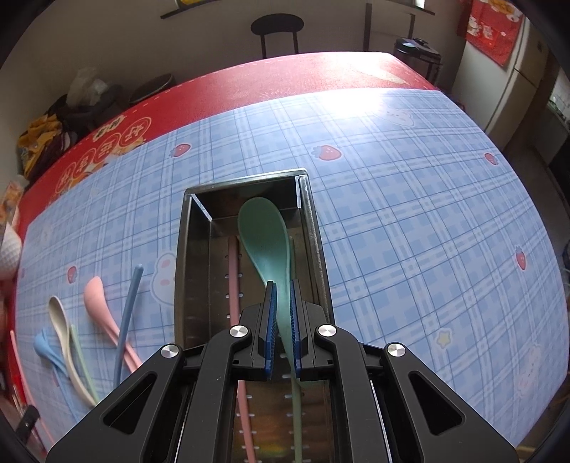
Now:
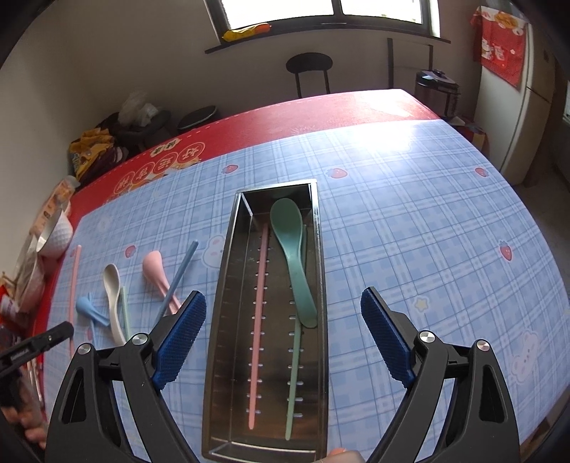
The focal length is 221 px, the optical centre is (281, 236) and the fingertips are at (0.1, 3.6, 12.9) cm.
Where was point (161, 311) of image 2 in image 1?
[117, 363]
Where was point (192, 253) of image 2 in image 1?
[137, 282]
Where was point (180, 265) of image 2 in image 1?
[127, 299]
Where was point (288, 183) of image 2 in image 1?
[261, 173]
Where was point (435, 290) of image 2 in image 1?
[458, 318]
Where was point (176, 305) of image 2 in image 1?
[132, 358]
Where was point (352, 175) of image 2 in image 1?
[347, 156]
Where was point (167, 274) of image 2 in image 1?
[114, 312]
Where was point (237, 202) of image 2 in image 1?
[187, 206]
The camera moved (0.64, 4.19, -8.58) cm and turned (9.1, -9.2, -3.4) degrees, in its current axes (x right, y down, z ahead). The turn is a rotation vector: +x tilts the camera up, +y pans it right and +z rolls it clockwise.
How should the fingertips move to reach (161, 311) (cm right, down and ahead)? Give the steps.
Match in image 1: (117, 363)
Lens distortion: too large to triangulate
Depth by eye ≈ 21.6 cm
Right of the camera ≈ -13.8 cm
Down from the camera ≈ 8.7 cm
Offset = (right, down, depth) - fingertips = (-13.8, 8.7, 21.6) - (0.1, 3.6, 12.9) = (-13.9, 5.1, 8.7) cm
If I closed now, would that point be between the fingertips? no
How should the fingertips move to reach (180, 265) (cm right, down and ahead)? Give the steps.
Match in image 1: (127, 299)
Lens distortion: too large to triangulate
Depth by eye ≈ 24.9 cm
Right of the camera ≈ -12.3 cm
Down from the camera ≈ 3.5 cm
Offset = (right, down, depth) - fingertips = (-12.3, 3.5, 24.9) - (0.1, 3.6, 12.9) = (-12.4, -0.1, 12.0) cm
If I closed now, would that point be between the fingertips? no
